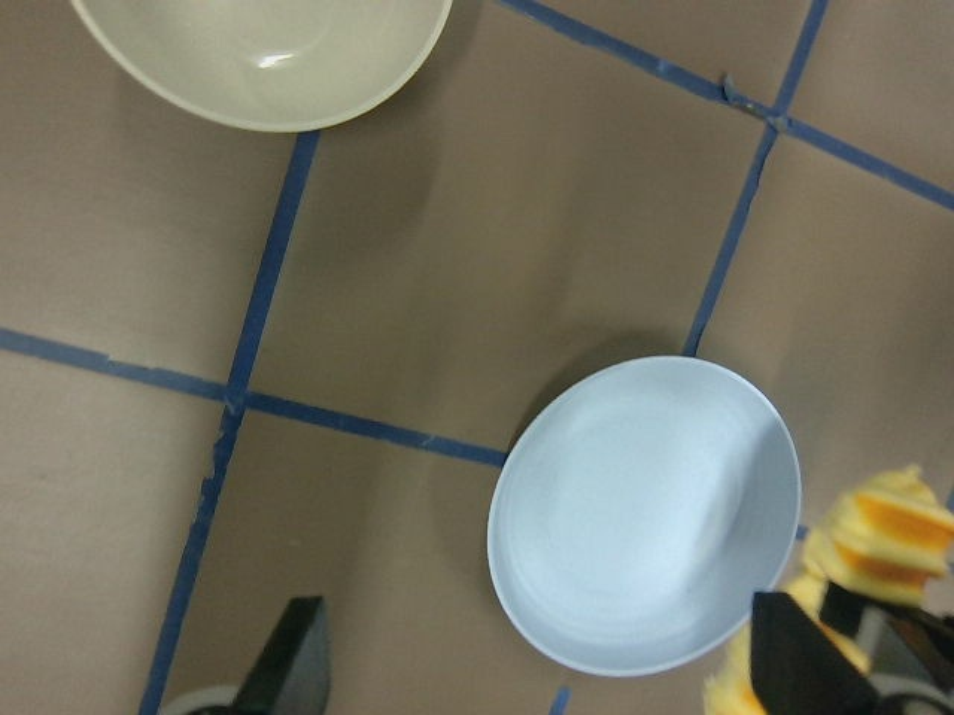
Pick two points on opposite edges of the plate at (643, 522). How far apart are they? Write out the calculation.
Actual span ~ 19.7 cm
Opposite edges: (537, 650), (748, 381)
Span in pixels = sqrt((748 - 537)**2 + (650 - 381)**2) = 342 px
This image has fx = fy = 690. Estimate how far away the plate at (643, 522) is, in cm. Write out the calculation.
Depth = focal length * actual span / span in pixels = 690 * 19.7 / 342 = 39.7 cm
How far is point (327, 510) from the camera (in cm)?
38.2
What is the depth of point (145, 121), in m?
0.325
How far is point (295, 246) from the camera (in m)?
0.352
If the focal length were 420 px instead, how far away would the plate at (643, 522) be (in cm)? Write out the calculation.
Depth = focal length * actual span / span in pixels = 420 * 19.7 / 342 = 24.2 cm
